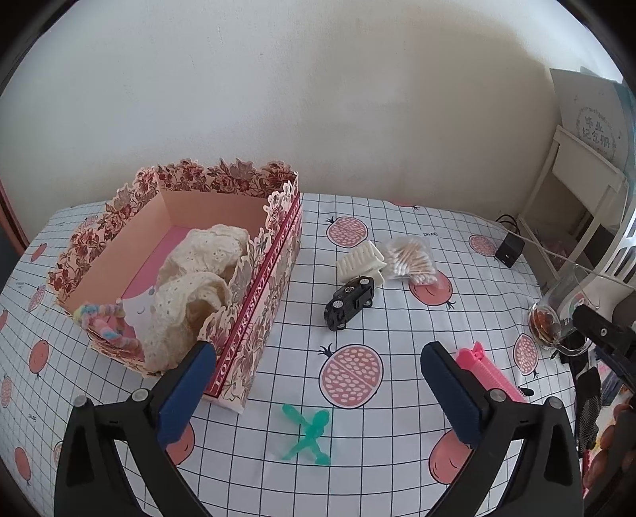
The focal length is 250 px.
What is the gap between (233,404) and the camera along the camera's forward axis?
0.156 m

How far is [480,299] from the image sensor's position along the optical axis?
28.2 cm

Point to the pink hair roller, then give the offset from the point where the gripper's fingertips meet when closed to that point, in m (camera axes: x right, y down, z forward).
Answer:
(489, 372), offset (0.169, 0.065, 0.048)

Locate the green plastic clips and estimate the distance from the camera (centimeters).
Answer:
(308, 434), 17.1 centimeters

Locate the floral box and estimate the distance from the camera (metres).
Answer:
(262,275), 0.183 metres

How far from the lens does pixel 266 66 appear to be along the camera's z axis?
0.928 feet

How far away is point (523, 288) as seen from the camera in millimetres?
298

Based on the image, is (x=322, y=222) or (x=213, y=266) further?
(x=322, y=222)

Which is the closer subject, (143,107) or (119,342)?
(119,342)

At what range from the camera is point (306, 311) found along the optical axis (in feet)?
0.846

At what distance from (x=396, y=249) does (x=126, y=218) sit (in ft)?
1.121

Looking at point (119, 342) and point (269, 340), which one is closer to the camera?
point (119, 342)

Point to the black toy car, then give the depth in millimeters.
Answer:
[350,302], 241 millimeters

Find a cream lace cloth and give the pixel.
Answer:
(199, 275)

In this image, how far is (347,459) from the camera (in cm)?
15.9

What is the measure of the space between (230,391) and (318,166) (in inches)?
15.47

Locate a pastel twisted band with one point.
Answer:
(107, 326)

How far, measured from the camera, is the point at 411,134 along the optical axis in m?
0.361

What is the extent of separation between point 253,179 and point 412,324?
9.52 inches

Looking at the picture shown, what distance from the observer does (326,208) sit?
0.386 metres

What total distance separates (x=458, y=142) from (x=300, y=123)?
11.51 inches

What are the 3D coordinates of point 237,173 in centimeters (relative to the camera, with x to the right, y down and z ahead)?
(-9.0, -11.0, 25.1)

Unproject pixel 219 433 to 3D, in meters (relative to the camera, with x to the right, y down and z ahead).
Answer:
(-0.084, 0.141, 0.164)
